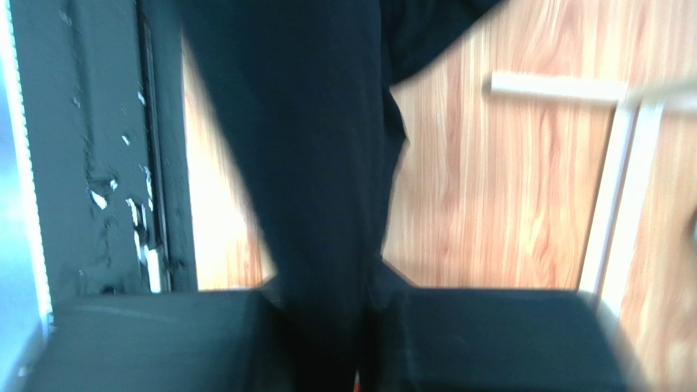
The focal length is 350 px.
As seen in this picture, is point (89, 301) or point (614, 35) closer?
point (89, 301)

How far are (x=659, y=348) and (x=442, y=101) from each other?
35.9 centimetres

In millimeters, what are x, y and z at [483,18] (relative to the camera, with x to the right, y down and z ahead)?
(133, -168, 332)

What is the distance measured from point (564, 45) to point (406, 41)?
157mm

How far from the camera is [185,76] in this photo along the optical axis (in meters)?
0.344

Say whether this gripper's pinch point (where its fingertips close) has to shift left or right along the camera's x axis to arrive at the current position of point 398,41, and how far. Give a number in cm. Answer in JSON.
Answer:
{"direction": "right", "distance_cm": 5.0}

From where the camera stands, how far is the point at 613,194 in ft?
1.115

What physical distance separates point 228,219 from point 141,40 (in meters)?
0.195

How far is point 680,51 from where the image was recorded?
1.103ft

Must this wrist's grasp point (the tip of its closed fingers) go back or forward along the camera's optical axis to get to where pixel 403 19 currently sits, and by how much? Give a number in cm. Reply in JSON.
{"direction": "forward", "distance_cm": 15.8}

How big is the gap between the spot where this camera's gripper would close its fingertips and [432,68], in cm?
25.1

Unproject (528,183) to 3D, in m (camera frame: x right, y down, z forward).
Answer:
(0.187, -0.012, 0.354)

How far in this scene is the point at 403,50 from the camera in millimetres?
323

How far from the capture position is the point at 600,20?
0.333m

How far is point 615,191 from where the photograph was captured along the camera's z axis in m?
0.339

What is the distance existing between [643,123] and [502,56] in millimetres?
137

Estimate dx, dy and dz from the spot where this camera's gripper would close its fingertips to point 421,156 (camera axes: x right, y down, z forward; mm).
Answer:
(78, -55, 202)

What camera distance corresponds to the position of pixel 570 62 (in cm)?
33.8

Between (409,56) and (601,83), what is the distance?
0.193 meters

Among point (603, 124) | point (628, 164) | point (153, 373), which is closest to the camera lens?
point (153, 373)

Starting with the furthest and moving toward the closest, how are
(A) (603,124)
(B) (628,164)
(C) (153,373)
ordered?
1. (A) (603,124)
2. (B) (628,164)
3. (C) (153,373)

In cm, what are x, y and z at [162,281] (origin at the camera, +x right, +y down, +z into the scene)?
(-19.4, 9.2, 37.3)

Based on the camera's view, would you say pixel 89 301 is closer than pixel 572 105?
Yes

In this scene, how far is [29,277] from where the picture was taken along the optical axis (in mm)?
366

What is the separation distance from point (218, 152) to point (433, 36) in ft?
0.767

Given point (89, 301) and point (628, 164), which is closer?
point (89, 301)

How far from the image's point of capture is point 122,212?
35.8 centimetres
